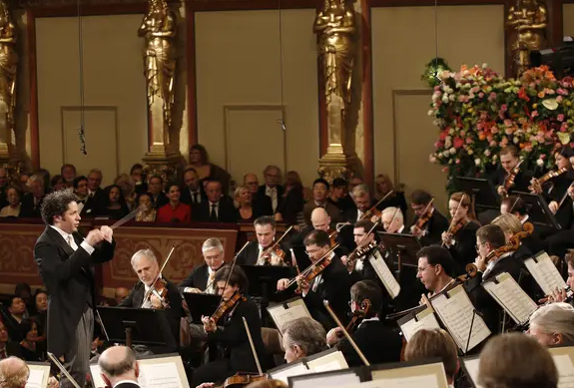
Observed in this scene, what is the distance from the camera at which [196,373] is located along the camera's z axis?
1104 centimetres

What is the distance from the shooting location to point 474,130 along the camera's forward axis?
53.1ft

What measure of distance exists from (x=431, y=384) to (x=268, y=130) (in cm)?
1536

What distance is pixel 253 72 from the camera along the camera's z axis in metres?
21.0

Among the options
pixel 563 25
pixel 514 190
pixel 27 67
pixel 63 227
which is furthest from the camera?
pixel 27 67

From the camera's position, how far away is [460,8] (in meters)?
19.5

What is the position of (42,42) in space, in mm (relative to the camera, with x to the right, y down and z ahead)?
(-3228, -2003, 22252)

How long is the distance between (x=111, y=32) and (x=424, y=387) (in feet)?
54.3

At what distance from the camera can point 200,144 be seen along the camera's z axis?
837 inches

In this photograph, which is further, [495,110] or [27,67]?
[27,67]

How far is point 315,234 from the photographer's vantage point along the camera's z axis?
12733 millimetres

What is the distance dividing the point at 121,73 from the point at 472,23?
4925 millimetres

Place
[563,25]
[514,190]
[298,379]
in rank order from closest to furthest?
[298,379] → [514,190] → [563,25]

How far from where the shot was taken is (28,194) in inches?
788

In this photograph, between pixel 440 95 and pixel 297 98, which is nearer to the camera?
pixel 440 95

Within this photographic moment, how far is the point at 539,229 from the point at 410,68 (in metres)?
6.42

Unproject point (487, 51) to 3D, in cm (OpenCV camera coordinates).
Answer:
(231, -164, 1935)

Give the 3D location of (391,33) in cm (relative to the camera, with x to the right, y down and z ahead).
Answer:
(124, -190, 1992)

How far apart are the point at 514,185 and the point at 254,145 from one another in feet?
21.5

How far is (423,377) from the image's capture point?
224 inches

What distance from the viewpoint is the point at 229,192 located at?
21069mm

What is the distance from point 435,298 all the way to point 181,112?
12652 millimetres

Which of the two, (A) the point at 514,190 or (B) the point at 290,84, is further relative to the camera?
(B) the point at 290,84
